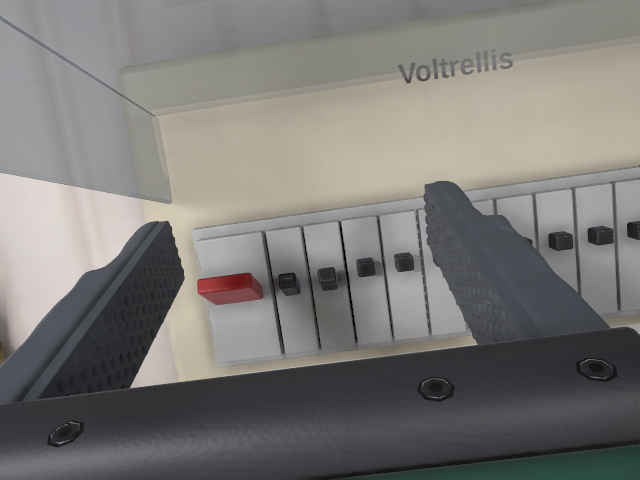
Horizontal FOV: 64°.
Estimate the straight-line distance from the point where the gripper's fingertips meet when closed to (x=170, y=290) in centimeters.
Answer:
4.9

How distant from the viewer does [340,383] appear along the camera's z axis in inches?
2.80

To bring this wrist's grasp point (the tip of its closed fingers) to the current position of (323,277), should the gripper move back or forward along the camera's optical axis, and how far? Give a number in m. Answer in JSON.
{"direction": "forward", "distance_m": 0.042}

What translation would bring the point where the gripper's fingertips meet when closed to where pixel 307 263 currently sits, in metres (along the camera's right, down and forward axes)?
(0.001, 0.014, 0.064)

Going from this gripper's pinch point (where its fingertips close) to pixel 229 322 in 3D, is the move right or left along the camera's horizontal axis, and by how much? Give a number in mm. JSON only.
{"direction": "left", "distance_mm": 37}

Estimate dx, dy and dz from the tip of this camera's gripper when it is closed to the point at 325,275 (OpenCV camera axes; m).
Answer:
(0.010, 0.018, 0.043)

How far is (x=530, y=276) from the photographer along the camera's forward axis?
0.11 m

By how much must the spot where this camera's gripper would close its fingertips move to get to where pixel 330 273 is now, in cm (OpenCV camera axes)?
(1.2, 1.8, 4.3)

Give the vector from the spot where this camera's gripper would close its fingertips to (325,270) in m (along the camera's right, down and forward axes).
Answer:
(0.010, 0.016, 0.043)

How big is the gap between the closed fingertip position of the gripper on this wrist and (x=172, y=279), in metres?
0.05

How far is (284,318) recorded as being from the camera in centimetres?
24.8

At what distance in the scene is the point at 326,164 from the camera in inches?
9.71

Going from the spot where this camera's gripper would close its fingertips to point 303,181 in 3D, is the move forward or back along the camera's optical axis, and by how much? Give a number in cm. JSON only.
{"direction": "forward", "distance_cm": 6.3}

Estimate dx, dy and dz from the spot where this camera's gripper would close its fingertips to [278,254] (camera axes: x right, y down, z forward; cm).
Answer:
(-1.3, 1.0, 5.7)

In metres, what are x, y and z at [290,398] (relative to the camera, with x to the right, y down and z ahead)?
(-0.004, 0.022, 0.070)

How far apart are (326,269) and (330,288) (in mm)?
14

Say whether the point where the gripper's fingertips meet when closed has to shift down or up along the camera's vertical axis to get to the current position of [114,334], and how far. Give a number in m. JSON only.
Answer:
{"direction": "down", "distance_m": 0.026}

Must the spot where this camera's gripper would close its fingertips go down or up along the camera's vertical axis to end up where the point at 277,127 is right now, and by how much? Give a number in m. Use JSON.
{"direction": "up", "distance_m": 0.051}
